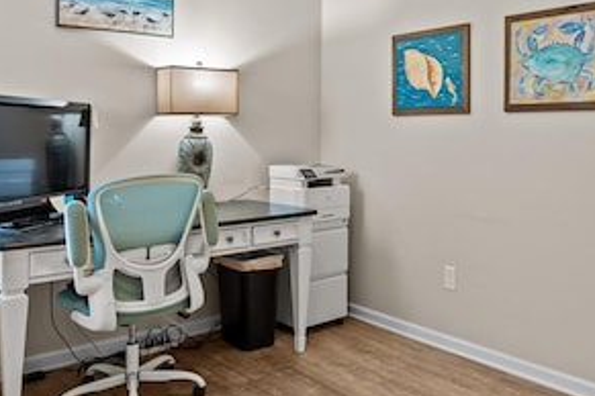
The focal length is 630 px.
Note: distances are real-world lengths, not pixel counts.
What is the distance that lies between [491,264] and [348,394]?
3.14 ft

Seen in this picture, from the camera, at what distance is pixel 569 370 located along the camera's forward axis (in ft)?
9.41

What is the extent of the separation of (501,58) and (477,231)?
92 cm

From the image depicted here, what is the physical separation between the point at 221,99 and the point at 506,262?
5.85 feet

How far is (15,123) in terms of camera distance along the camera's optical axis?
114 inches

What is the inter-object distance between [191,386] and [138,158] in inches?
49.3

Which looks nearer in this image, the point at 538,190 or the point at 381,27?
the point at 538,190

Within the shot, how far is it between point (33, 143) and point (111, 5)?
905mm

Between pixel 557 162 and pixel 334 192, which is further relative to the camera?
pixel 334 192

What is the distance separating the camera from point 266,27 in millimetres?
4038

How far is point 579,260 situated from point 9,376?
2.39 m

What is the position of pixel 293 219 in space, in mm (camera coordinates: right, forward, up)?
(-5, 3484, -104)

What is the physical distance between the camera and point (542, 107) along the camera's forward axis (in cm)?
287

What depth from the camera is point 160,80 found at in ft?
11.7

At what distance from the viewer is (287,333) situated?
390cm

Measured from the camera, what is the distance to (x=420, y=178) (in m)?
3.62

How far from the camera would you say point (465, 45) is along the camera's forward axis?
128 inches

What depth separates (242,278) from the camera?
3.60 metres

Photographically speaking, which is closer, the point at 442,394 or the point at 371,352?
the point at 442,394

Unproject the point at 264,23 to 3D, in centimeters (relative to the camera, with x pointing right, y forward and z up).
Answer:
(-20, 403, 113)

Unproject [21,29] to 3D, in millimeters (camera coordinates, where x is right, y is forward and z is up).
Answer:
(-1322, 3231, 836)
